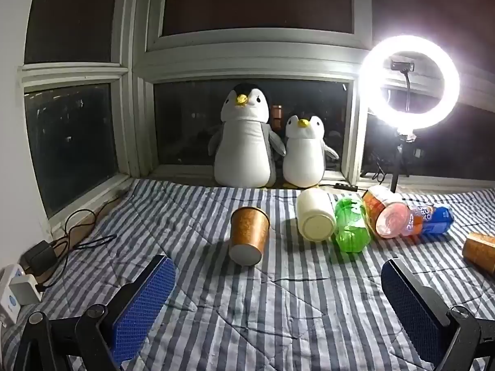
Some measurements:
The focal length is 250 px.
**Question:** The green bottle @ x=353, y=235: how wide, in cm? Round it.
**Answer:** Approximately 5 cm.

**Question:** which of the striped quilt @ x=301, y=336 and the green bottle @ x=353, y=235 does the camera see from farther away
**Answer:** The green bottle, it's more distant.

